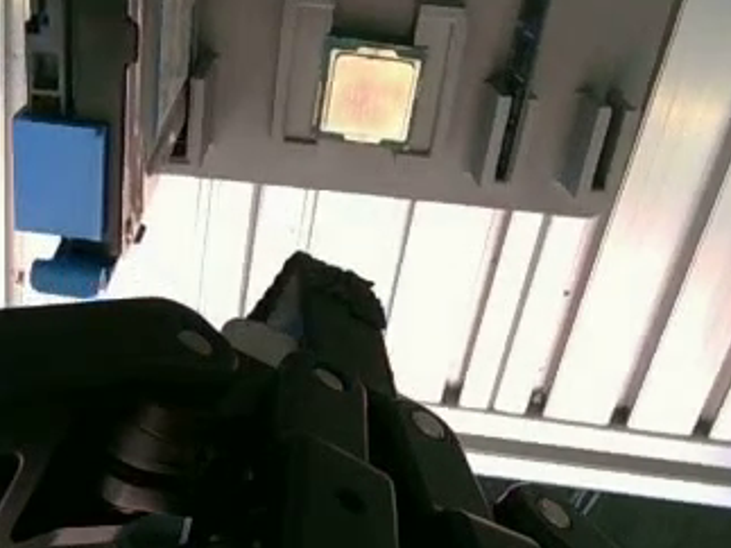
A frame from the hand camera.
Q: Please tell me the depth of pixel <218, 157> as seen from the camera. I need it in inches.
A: Maybe 13.9 in.
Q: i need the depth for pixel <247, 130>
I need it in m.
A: 0.349 m from the camera.
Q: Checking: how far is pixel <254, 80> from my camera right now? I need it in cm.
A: 34.1 cm.
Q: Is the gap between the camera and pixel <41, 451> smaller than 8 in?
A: Yep.
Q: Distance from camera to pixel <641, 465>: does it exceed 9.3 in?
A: Yep.
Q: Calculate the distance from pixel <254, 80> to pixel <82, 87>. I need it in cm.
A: My estimate is 15.2 cm.
